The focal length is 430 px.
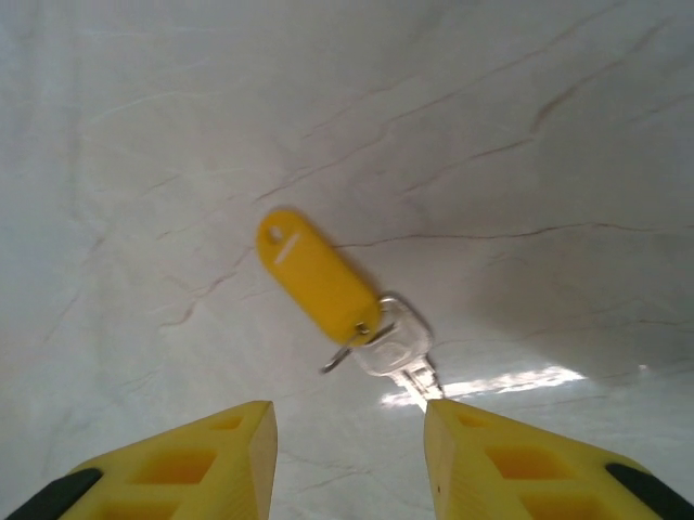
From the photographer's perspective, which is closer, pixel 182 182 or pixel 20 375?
pixel 182 182

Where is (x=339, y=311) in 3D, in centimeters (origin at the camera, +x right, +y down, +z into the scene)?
(-0.1, 1.5, 12.4)

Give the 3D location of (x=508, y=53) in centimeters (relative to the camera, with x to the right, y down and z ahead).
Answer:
(3.5, -4.4, 8.9)

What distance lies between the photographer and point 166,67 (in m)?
0.135

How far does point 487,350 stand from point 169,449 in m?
0.078

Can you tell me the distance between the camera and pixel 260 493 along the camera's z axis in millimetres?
80

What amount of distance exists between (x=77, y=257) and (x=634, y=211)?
210 millimetres

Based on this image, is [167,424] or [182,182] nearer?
[182,182]

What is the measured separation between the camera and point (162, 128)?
0.470ft

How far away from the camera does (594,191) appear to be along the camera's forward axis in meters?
0.089

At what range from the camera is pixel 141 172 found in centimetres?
15.5

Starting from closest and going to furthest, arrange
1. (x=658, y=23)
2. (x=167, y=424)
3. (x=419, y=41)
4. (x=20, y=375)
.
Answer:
(x=658, y=23)
(x=419, y=41)
(x=167, y=424)
(x=20, y=375)

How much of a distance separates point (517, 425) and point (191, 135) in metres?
0.124

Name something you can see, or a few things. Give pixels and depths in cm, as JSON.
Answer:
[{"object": "small key", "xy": [397, 345], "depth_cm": 12.3}]

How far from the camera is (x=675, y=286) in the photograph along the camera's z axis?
0.087m

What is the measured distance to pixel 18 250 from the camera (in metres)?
0.218

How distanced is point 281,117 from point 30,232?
0.163 meters

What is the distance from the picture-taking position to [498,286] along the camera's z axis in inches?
4.12
